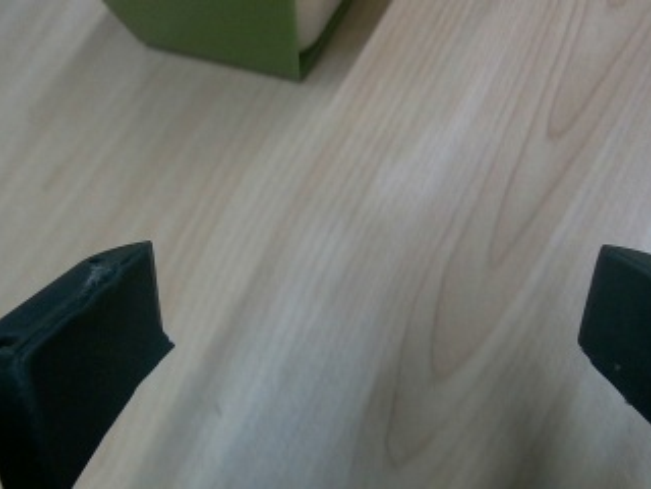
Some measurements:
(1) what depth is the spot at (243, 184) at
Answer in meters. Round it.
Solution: About 0.19 meters
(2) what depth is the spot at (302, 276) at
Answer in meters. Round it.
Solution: About 0.16 meters
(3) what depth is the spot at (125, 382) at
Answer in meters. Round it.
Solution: About 0.08 meters
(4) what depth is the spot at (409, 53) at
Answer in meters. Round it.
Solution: About 0.18 meters
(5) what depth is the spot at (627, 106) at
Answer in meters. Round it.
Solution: About 0.14 meters
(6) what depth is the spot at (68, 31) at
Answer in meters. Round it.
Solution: About 0.30 meters
